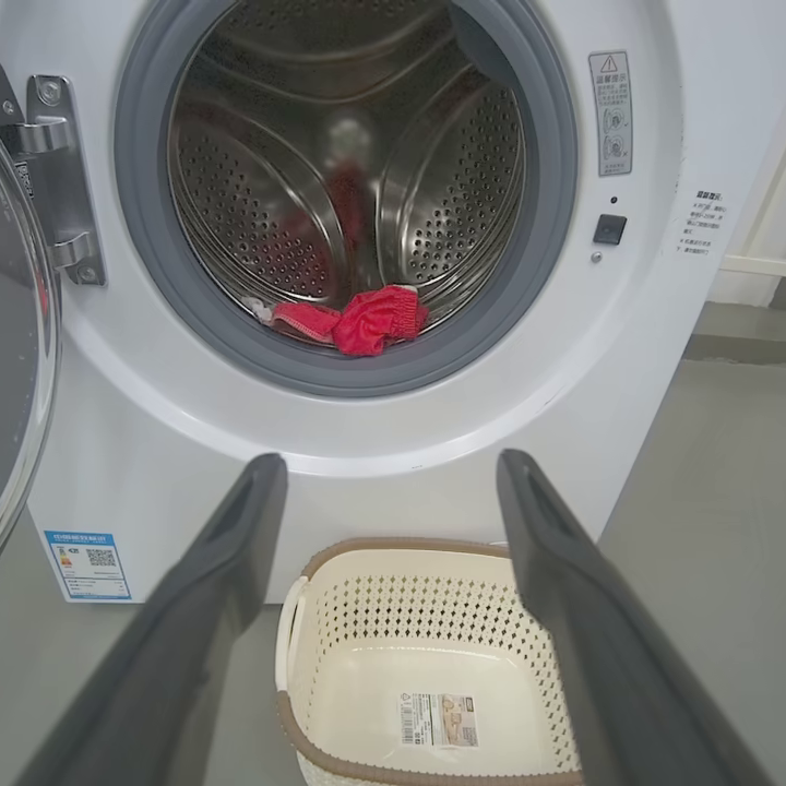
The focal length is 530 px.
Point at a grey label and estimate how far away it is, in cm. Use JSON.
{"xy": [605, 61], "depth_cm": 35.7}
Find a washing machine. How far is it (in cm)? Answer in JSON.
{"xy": [76, 170], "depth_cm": 36.4}
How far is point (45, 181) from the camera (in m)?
0.358
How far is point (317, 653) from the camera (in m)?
0.572
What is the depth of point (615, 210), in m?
0.416
